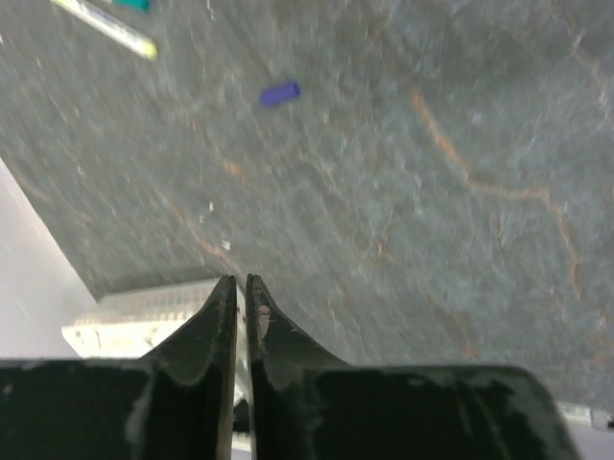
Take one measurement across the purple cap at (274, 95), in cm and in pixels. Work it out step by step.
True size ≈ 3.2 cm
Edge pixels: (260, 100), (298, 87)
Size in the image = √((298 - 260)² + (100 - 87)²) = 40 px
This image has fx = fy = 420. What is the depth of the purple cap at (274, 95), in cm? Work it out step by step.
Depth = focal length · true size / size in the image = 420 · 3.2 / 40 = 33.6 cm
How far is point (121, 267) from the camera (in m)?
0.57
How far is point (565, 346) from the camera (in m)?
0.32
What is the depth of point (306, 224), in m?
0.38
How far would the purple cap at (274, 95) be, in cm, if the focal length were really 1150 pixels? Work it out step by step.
Depth = focal length · true size / size in the image = 1150 · 3.2 / 40 = 92.0 cm
